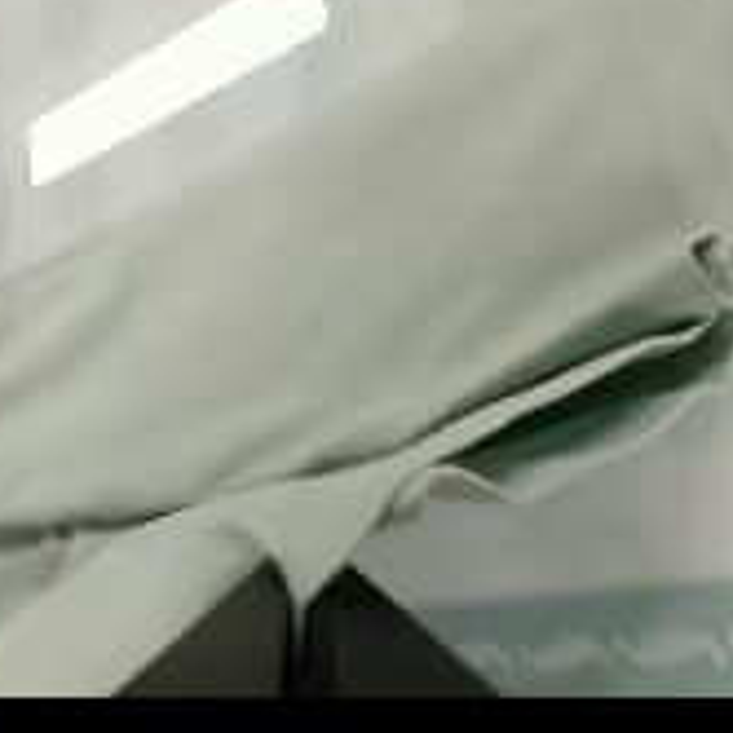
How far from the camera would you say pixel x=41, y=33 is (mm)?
Roughly 504 mm from the viewpoint.

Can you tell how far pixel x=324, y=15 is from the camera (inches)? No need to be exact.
16 in or so.

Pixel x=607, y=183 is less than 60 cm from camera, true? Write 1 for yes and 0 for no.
1

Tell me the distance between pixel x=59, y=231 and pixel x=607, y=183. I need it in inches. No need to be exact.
Somewhere around 11 in.

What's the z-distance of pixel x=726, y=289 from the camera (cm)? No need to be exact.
Somewhere near 30 cm.

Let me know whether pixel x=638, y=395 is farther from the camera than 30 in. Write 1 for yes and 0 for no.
0

